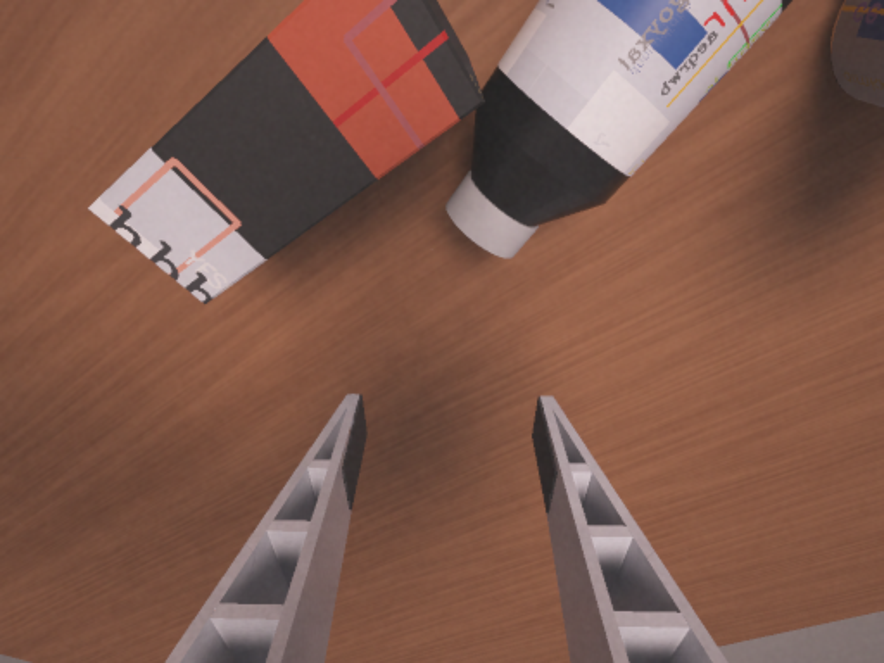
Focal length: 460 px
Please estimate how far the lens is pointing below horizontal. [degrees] 52 degrees
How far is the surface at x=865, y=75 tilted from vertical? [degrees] 0 degrees
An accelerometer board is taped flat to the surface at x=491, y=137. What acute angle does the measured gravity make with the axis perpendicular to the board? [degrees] 61 degrees
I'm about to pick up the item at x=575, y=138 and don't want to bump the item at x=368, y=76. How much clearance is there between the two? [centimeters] 0.5 centimeters
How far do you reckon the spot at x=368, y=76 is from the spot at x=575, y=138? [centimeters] 5.5 centimeters
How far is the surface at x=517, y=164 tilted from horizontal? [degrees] 41 degrees
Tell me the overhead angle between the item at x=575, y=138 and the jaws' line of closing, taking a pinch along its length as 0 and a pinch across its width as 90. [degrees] 56 degrees
